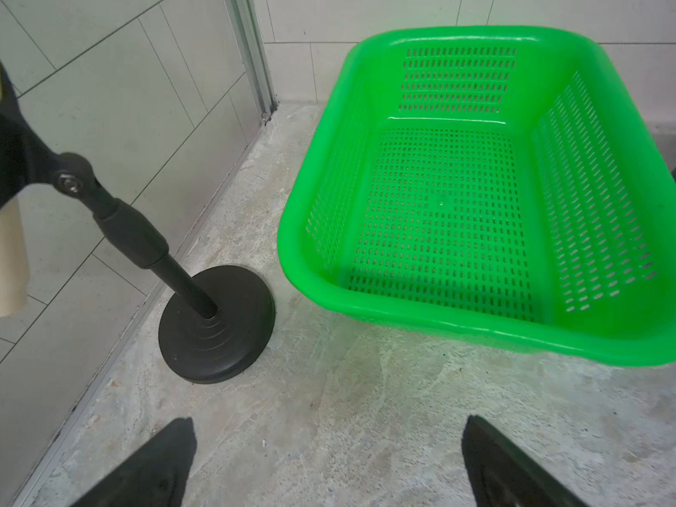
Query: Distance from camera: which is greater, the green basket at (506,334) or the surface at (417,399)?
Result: The surface at (417,399)
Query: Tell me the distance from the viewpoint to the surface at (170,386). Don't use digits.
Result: Twenty-five centimetres
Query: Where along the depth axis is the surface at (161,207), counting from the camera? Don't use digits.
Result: Thirty-six centimetres
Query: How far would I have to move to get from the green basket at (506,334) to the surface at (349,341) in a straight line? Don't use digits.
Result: Thirteen centimetres
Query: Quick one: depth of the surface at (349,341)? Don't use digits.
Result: Twenty-six centimetres
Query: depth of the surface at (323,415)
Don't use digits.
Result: Twenty-three centimetres
